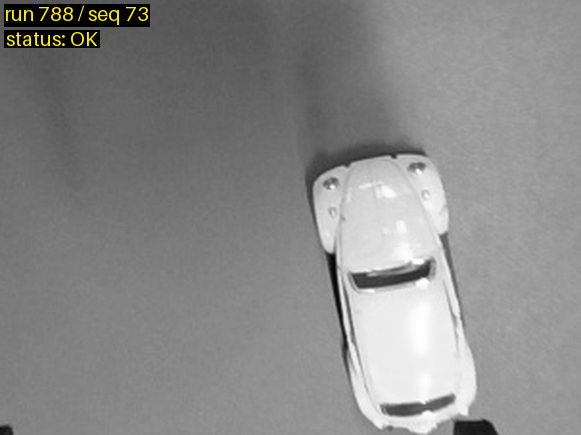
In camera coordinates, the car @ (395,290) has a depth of 0.254 meters.
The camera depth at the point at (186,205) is 0.287 meters.
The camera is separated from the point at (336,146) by 0.277 meters.
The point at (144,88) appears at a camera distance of 0.278 meters.
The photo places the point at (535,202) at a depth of 0.275 meters.
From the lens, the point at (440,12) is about 0.262 meters away.
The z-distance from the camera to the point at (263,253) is 0.289 meters.
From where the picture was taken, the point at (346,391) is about 0.299 meters away.
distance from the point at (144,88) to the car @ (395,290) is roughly 0.119 meters
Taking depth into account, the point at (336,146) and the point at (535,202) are 0.077 meters apart.
